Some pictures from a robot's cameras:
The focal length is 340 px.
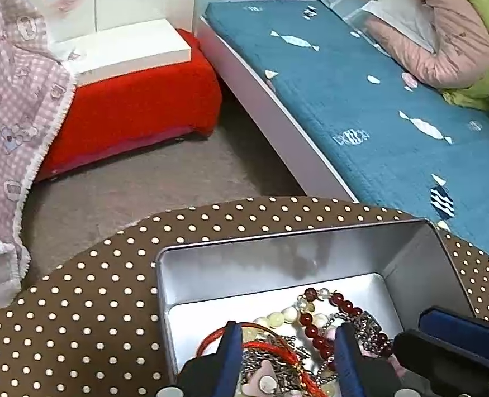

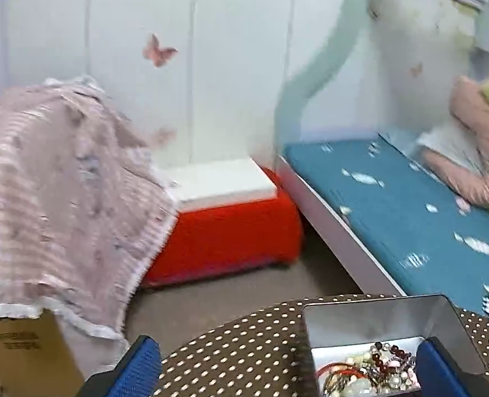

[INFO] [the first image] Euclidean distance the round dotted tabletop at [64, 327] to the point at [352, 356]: 16.5 centimetres.
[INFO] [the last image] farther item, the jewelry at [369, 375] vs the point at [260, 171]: The point at [260, 171].
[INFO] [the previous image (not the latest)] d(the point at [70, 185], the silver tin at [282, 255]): 114.1 centimetres.
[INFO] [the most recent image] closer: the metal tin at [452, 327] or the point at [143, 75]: The metal tin at [452, 327].
